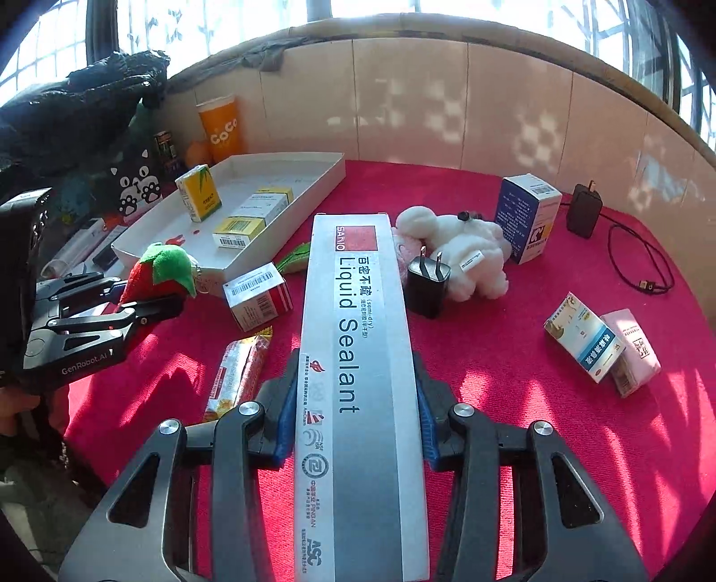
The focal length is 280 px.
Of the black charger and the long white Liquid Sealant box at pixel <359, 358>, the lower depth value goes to the long white Liquid Sealant box.
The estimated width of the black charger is 1.2 inches.
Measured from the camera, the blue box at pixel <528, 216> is 8.6 inches away.
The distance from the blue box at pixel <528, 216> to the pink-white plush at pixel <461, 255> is 3.8 inches.
